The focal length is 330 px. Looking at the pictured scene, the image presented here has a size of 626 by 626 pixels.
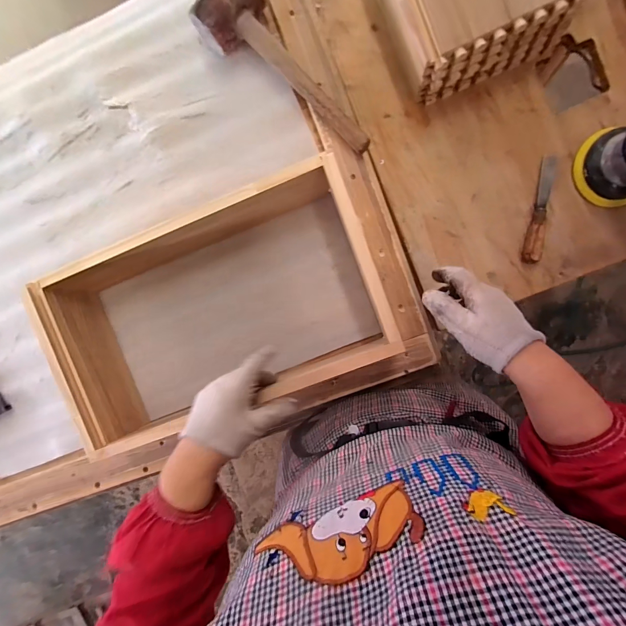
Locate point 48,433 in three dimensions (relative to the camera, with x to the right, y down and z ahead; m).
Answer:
(-0.445, 0.210, 0.572)

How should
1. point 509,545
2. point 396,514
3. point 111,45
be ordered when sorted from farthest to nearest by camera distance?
1. point 111,45
2. point 396,514
3. point 509,545

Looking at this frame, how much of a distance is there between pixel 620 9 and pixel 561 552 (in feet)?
2.404

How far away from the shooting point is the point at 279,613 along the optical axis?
0.621ft

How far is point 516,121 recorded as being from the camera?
51.5 cm

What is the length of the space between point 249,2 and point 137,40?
0.203 metres

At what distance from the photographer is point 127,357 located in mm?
557

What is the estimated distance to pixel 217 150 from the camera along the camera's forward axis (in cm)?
53.7

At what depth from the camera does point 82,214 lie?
577 mm

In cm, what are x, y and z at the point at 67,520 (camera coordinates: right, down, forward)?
(-107.1, 92.5, 143.7)

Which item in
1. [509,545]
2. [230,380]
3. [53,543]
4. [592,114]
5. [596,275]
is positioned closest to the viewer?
[509,545]

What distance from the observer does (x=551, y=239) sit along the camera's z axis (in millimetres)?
515

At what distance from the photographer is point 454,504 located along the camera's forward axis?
0.667 ft

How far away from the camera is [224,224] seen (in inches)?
18.62

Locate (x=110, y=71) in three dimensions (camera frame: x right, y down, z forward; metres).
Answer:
(-0.310, -0.371, 0.573)

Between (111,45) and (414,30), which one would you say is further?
(111,45)

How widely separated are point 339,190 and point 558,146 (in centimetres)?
39.0

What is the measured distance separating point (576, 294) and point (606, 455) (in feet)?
3.983

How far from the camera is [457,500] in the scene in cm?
20.6

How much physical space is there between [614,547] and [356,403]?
0.314 m

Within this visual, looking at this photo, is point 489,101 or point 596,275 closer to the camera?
point 489,101

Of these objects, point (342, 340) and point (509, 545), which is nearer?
point (509, 545)

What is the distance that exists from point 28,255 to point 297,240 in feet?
1.486
